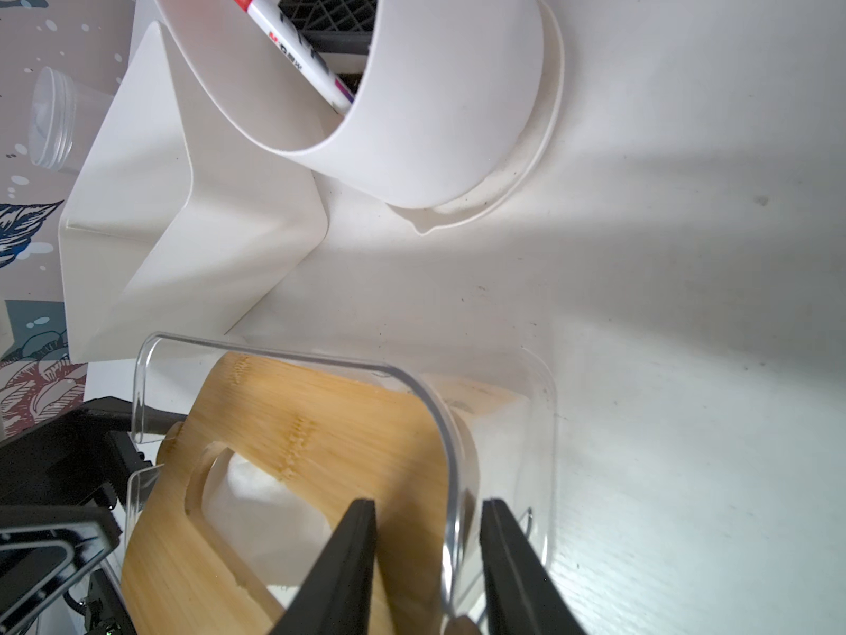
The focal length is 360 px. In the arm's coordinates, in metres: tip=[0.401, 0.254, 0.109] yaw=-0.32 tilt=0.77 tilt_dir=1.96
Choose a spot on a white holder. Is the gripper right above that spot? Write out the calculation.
White holder: pixel (438, 110)
Spot straight below the gripper: (426, 517)
Offset right in the image ~ -0.002 m
Offset up in the image ~ 0.112 m
Image right, in the arm's axes = (cos(yaw), sin(yaw)) = (cos(-0.32), sin(-0.32)) = (0.949, -0.315)
Image up, in the arm's axes = (-sin(yaw), cos(yaw)) = (0.315, 0.949)
Move = offset right * image right + offset up * image up = -0.002 * (0.949, -0.315) + 0.112 * (0.315, 0.949) = (0.033, 0.107) m
New position = tip + move = (0.401, 0.254) + (0.033, 0.107) = (0.434, 0.361) m
Distance to move = sqrt(0.033**2 + 0.107**2) = 0.112 m
Lined up (within 0.02 m)? 0.112 >= 0.02, so no
